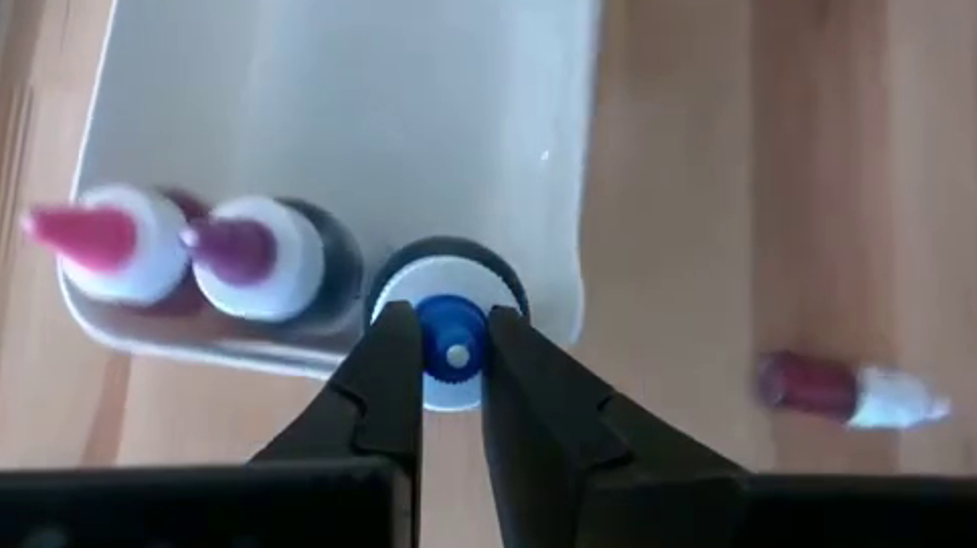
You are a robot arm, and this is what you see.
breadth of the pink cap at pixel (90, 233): 1.3cm.
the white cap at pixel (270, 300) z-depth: 15.1cm.
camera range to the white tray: 25.8cm.
